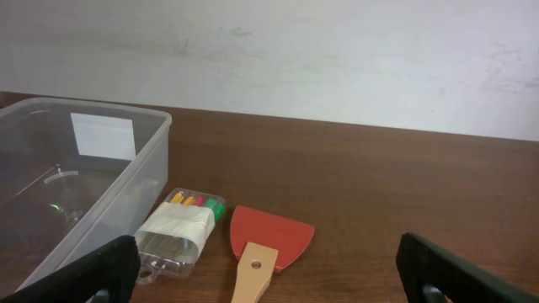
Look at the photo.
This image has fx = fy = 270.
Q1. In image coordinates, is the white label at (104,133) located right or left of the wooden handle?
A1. left

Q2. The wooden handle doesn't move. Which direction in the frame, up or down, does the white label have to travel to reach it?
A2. down

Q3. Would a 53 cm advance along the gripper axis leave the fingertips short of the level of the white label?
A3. no

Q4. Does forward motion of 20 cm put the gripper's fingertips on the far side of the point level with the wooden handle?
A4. yes

